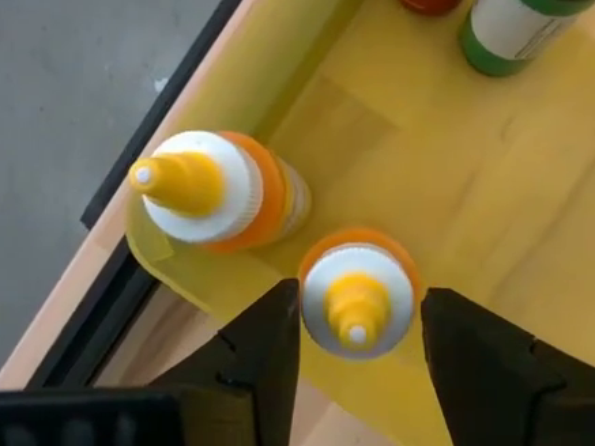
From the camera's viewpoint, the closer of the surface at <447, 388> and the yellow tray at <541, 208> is the surface at <447, 388>.
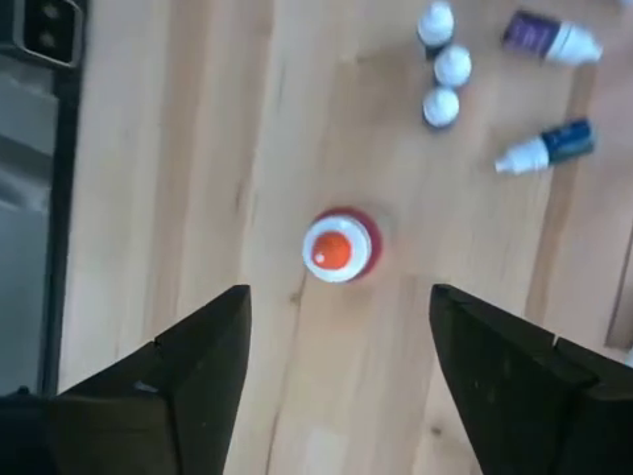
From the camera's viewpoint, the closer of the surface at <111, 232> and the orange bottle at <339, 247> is the orange bottle at <339, 247>.
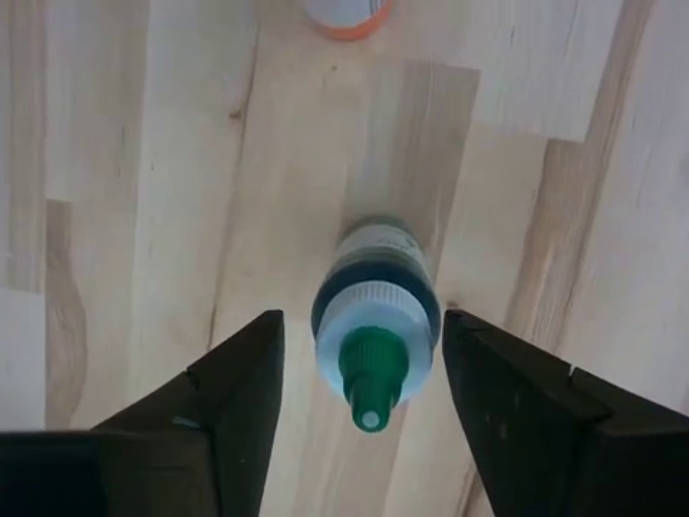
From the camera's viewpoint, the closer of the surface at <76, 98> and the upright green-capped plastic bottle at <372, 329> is the upright green-capped plastic bottle at <372, 329>.
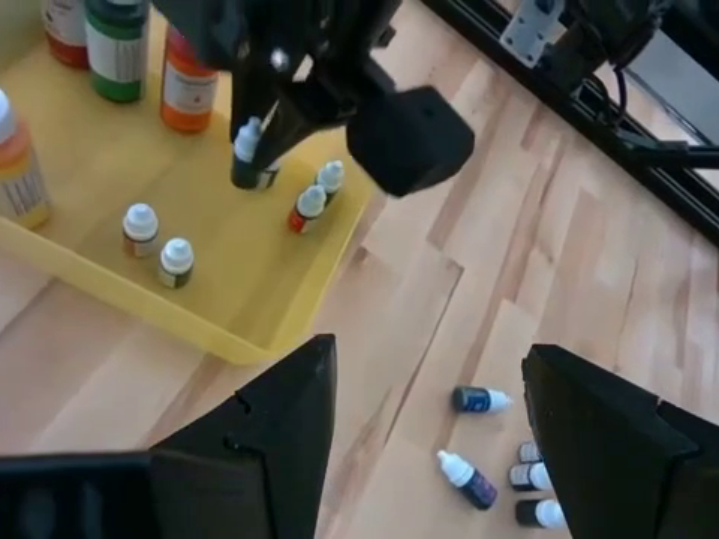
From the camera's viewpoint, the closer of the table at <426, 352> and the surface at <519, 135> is the table at <426, 352>.
